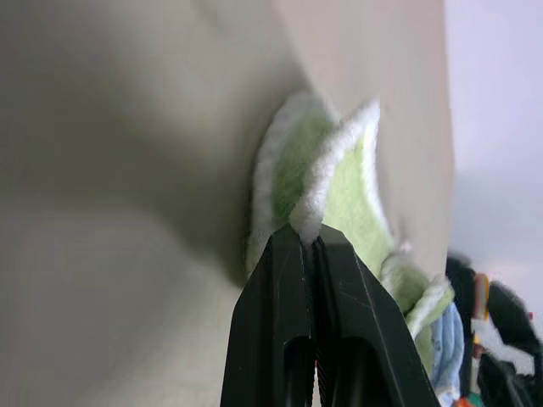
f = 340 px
white edging in view	yes
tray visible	no
